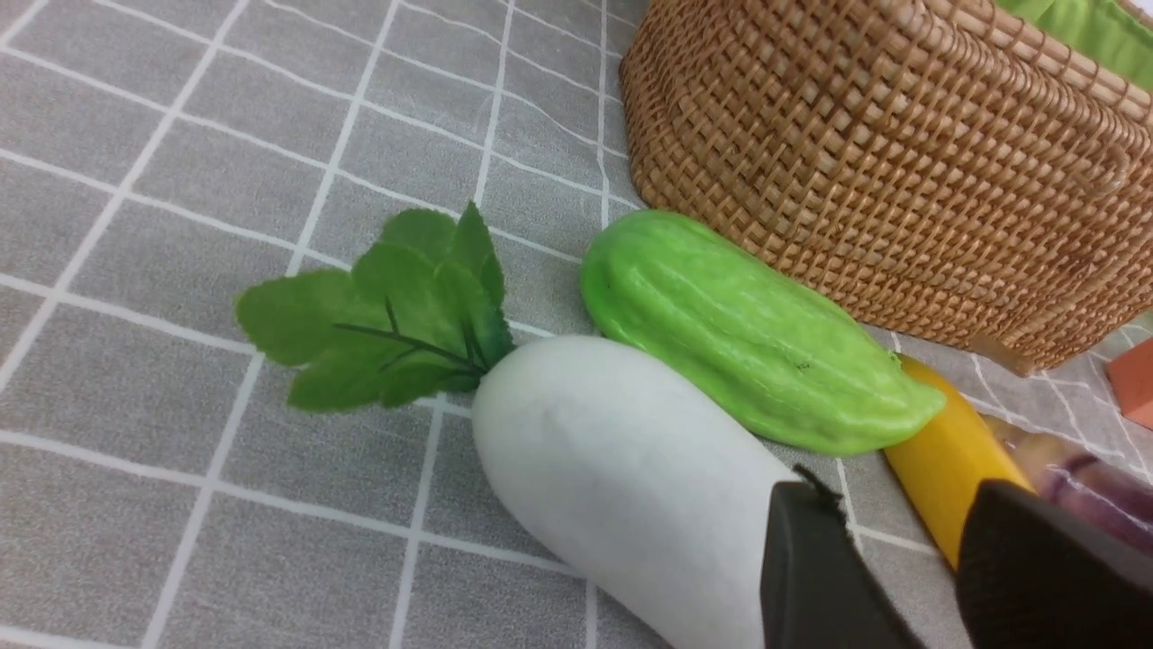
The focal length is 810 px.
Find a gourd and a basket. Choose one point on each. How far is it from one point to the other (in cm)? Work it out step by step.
Gourd: pixel (686, 298), depth ≈ 26.1 cm
Basket: pixel (890, 138), depth ≈ 28.9 cm
Gap in the image plane ≈ 9.5 cm
Depth gap = 28.9 − 26.1 = 2.8 cm
Total distance = √(gap in the image plane² + depth gap²) = √(9.5² + 2.8²) = 9.9 cm
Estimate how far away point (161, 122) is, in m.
0.252
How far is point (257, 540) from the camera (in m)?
0.187
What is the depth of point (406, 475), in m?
0.215
